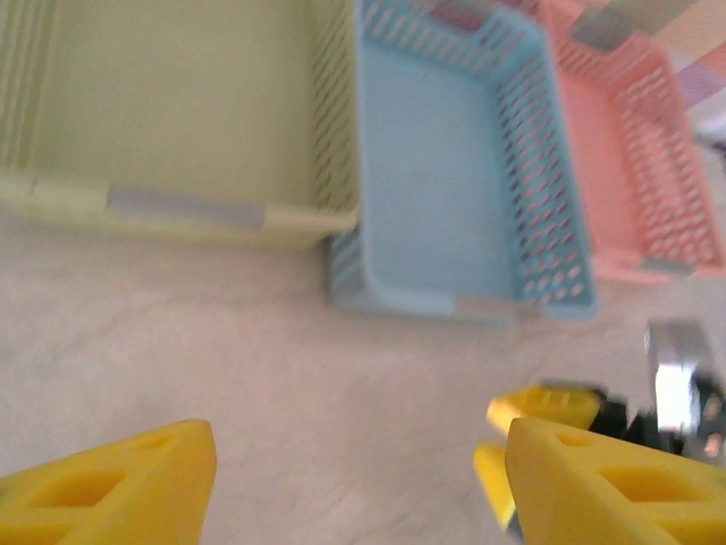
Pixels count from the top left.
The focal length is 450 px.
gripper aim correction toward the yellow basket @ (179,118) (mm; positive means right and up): (-133, 31)
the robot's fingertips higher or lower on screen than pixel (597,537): higher
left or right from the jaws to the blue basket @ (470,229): right
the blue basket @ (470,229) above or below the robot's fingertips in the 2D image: above
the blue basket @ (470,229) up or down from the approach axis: down
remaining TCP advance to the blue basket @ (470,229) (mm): 332
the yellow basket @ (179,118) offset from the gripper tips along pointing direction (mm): 284
